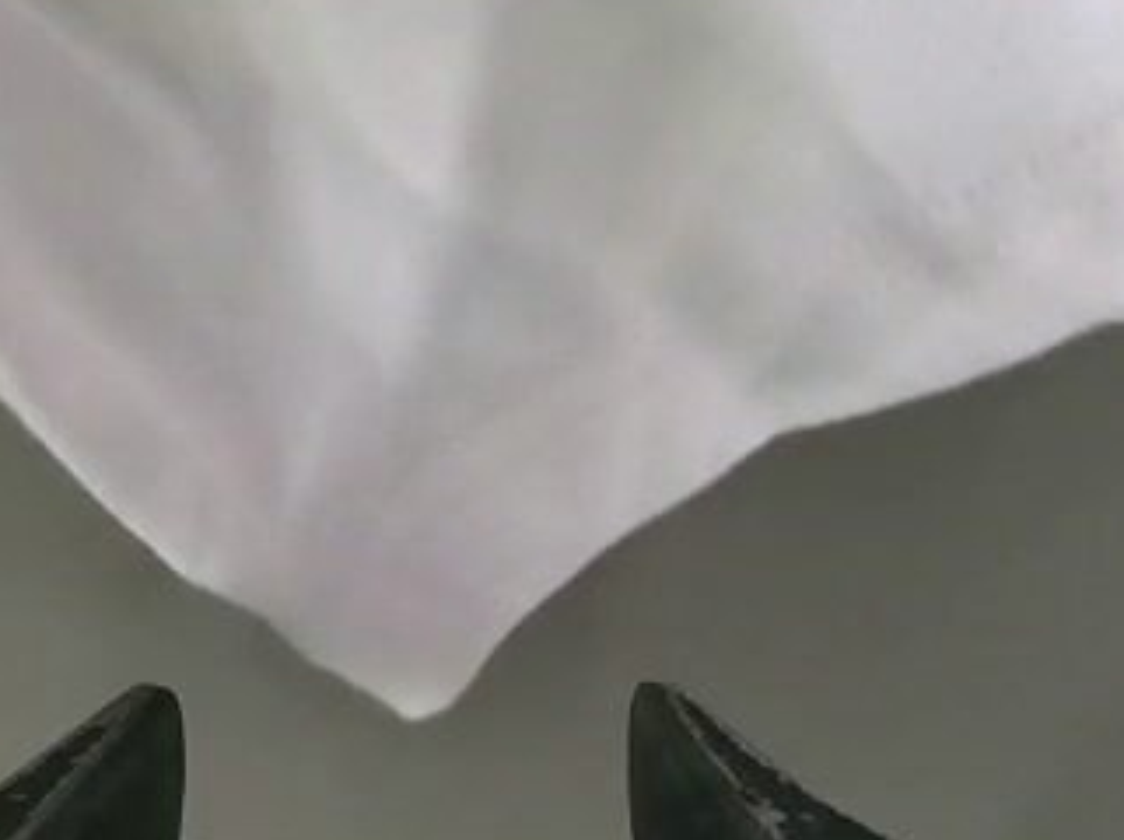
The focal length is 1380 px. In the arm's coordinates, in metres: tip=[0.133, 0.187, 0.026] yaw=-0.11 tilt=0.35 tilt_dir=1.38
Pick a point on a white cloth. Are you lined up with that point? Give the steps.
White cloth: pixel (425, 113)
Where the gripper would land: (402, 698)
Error right in the picture ≈ 0.002 m
Error up in the picture ≈ 0.064 m
Picture right, in the arm's axes = (cos(yaw), sin(yaw)) = (cos(-0.11), sin(-0.11)) = (0.994, -0.110)
Picture up, in the arm's axes = (-sin(yaw), cos(yaw)) = (0.110, 0.994)
Move = error right * picture right + error up * picture up = 0.002 * (0.994, -0.110) + 0.064 * (0.110, 0.994) = (0.009, 0.063) m
Goal = tip + move = (0.133, 0.187) + (0.009, 0.063) = (0.142, 0.250) m
Length of the move = sqrt(0.009^2 + 0.063^2) = 0.064 m
Lined up (within 0.02 m)? 0.064 >= 0.02, so no
